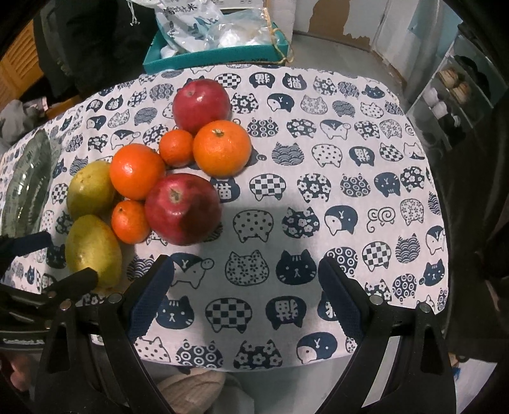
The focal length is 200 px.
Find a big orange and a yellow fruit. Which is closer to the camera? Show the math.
Big orange: pixel (221, 146), depth ≈ 18.0 cm
Yellow fruit: pixel (92, 246), depth ≈ 13.3 cm
Comparison: 13.3 < 18.0
Closer: yellow fruit
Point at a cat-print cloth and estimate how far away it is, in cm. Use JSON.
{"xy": [336, 178], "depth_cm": 21.9}
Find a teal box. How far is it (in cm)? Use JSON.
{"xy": [260, 52], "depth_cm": 34.9}
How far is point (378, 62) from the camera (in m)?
0.972
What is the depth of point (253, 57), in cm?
36.0
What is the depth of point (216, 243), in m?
0.194
